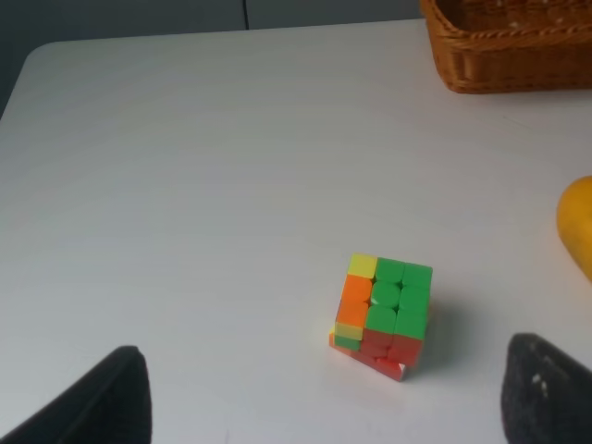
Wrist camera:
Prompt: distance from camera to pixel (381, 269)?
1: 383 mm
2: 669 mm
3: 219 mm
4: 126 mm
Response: 1

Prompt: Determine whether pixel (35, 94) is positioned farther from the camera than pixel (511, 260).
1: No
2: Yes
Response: 2

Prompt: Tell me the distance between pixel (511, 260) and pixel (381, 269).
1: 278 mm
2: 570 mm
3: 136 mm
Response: 3

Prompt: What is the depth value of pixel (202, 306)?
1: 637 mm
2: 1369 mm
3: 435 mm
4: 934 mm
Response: 3

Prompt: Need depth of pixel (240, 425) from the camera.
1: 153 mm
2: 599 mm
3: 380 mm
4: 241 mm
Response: 3

